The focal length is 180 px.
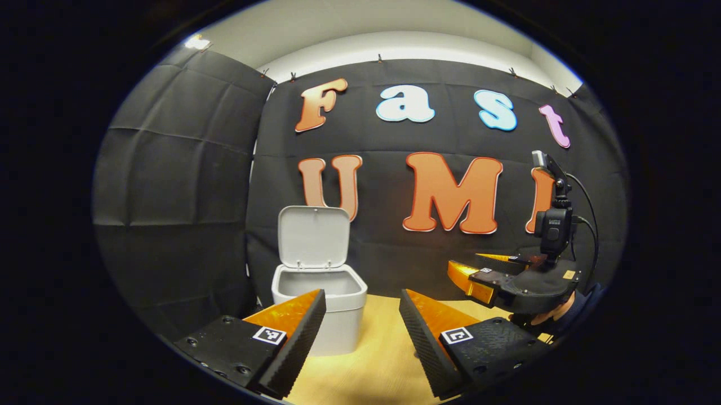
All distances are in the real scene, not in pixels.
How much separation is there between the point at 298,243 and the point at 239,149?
716 millimetres

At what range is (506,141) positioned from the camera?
1.665 ft

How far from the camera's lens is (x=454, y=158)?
1.941 feet

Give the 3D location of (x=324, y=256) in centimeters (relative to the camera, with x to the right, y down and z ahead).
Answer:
(-11.7, 18.4, 55.2)

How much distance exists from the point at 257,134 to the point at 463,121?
1099mm

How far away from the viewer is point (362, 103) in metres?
0.747

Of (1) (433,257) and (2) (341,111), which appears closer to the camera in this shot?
(1) (433,257)

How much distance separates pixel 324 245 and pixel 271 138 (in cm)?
77.6

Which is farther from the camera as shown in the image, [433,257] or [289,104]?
[289,104]

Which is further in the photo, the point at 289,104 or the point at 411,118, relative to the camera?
the point at 289,104

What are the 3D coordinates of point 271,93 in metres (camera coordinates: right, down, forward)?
(-0.620, -0.884, 0.899)

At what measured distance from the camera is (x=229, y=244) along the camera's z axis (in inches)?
28.85

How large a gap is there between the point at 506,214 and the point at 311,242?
28.17 inches

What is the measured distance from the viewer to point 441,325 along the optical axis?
0.257ft

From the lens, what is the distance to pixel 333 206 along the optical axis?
797 millimetres

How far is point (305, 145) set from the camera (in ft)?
2.760

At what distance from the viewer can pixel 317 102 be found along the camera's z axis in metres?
0.828

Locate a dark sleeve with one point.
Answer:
(569, 315)
